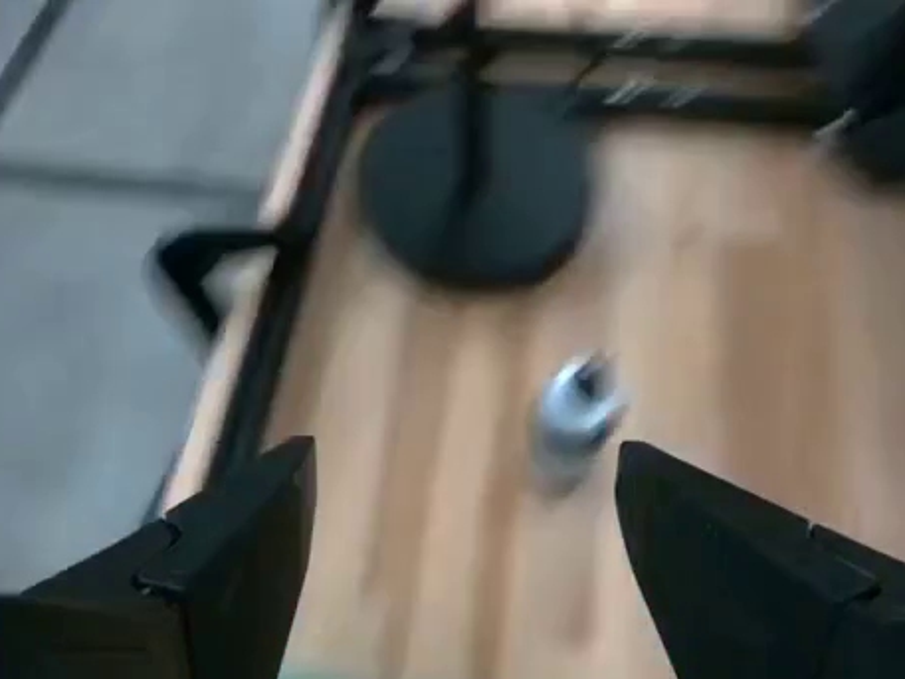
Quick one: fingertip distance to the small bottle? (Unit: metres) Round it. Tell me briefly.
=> The small bottle is located 0.16 meters from the end effector's fingertips.
